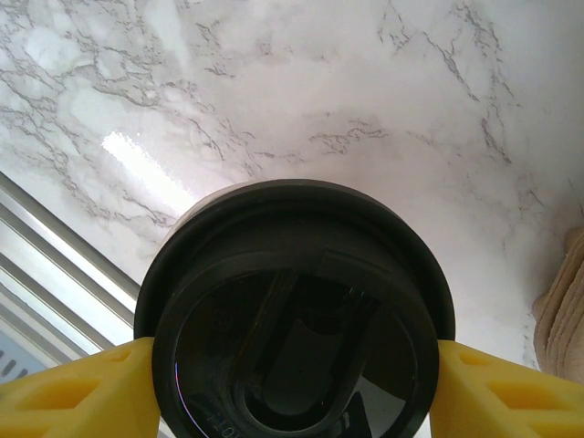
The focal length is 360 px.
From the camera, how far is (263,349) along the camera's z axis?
0.087m

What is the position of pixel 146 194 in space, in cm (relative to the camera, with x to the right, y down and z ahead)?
(-9.0, -1.7, 22.3)

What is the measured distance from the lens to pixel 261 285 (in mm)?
84

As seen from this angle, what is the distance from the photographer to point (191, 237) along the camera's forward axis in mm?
96

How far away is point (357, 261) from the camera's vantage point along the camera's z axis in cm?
8.0

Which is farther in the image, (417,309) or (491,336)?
(491,336)

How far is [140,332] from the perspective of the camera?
0.324ft

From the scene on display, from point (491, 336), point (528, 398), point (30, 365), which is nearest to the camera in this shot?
point (528, 398)

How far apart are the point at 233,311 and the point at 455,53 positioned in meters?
0.184

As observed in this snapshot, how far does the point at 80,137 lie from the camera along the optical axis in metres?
0.218

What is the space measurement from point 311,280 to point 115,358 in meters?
0.048

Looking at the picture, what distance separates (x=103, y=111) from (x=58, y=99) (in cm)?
2.9

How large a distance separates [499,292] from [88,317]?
26.9cm

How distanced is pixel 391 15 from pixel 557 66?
0.298 feet

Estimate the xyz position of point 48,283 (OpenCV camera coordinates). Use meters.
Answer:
(-0.166, 0.042, 0.243)

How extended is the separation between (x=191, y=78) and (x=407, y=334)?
184 millimetres

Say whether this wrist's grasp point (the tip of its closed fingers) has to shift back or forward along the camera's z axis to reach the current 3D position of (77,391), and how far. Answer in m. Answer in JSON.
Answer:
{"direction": "back", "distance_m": 0.022}

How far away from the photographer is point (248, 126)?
0.208 metres

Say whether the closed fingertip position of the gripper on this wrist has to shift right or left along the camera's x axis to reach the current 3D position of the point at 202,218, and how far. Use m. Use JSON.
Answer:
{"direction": "left", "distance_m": 0.024}

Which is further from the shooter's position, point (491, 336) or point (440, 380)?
point (491, 336)

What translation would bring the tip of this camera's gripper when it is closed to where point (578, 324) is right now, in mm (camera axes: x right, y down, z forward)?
(122, 8, 60)

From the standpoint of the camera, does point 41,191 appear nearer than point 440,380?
No

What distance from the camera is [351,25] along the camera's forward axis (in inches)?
7.56

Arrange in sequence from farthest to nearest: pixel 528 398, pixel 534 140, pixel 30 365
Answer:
1. pixel 30 365
2. pixel 534 140
3. pixel 528 398

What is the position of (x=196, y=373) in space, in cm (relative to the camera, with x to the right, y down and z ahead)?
(-2.3, 3.7, 8.8)

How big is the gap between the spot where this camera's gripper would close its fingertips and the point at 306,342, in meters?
0.010

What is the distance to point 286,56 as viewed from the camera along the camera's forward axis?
19.8 cm
